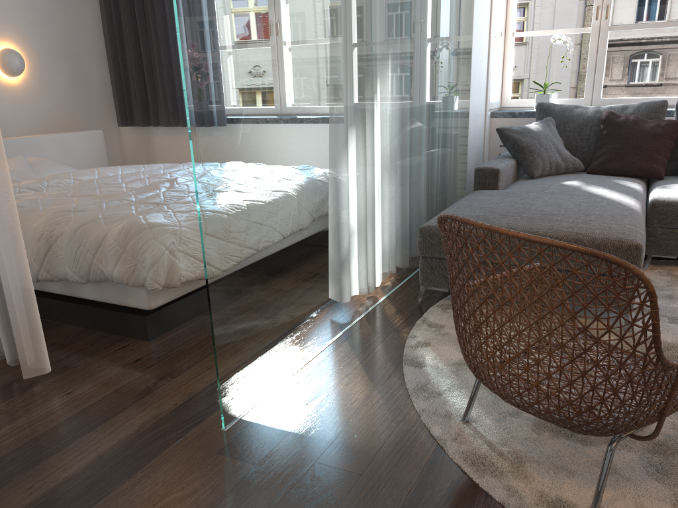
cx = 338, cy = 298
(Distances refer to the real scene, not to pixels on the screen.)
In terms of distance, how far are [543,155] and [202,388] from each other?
8.93ft

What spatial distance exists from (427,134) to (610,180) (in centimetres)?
123

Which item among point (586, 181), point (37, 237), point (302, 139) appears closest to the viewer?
point (302, 139)

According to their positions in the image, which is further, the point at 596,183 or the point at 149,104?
the point at 149,104

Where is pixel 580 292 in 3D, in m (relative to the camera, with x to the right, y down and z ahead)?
(1.05, -0.03, 2.54)

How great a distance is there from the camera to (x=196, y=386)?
7.19 feet

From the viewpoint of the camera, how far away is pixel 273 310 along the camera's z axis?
207 centimetres

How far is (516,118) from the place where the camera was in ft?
14.7

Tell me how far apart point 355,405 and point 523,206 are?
1499mm

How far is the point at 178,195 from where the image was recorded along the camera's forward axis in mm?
2878

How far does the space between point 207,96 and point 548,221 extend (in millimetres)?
1682

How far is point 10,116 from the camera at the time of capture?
451 cm

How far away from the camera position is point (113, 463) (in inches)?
69.1

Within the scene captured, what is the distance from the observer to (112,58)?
16.5ft

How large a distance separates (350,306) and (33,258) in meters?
1.42

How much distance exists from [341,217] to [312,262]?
30cm

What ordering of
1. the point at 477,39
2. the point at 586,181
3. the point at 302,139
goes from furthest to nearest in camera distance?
the point at 477,39, the point at 586,181, the point at 302,139

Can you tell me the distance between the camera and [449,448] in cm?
176

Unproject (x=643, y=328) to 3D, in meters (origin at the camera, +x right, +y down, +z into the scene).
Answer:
(0.64, 0.06, 1.23)

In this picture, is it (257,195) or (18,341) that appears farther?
(18,341)

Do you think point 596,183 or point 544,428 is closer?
point 544,428

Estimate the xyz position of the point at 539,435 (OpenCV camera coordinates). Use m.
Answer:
(0.62, 0.42, 1.80)

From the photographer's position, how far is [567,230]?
2.54 metres
